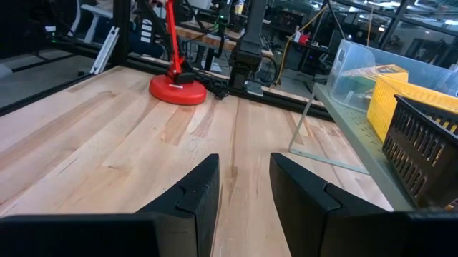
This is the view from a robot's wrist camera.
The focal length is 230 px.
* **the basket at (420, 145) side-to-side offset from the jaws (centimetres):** 12.8 to the right
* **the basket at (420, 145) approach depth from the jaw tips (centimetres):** 5.5
